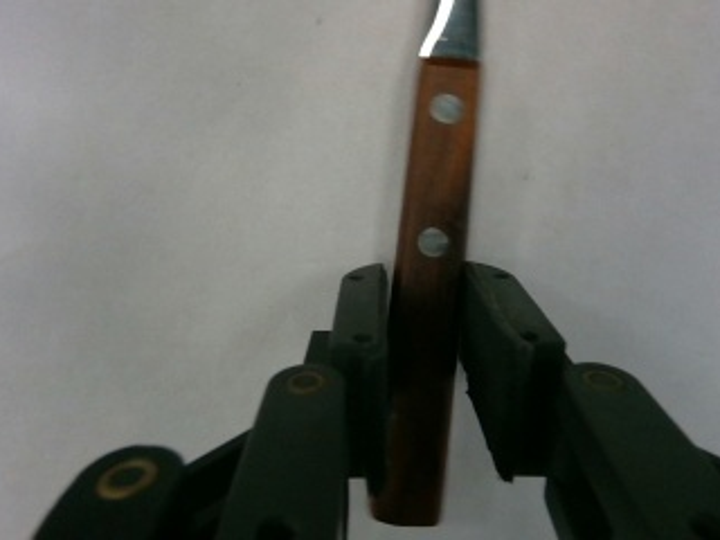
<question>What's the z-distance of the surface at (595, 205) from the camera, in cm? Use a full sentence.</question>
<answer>The range from the camera to the surface at (595, 205) is 10.5 centimeters.</answer>
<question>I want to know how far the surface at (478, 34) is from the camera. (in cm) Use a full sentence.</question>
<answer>The range from the camera to the surface at (478, 34) is 10.1 centimeters.</answer>
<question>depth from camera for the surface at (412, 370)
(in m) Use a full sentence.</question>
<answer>Seen from the camera, the surface at (412, 370) lies at a depth of 0.090 meters.</answer>
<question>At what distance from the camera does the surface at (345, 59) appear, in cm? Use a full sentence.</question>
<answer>The surface at (345, 59) sits 10.5 centimeters from the camera.</answer>
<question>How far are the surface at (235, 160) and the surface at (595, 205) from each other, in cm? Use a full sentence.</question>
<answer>The surface at (235, 160) and the surface at (595, 205) are 8.0 centimeters apart.</answer>
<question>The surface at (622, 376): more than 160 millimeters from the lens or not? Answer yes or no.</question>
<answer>No</answer>
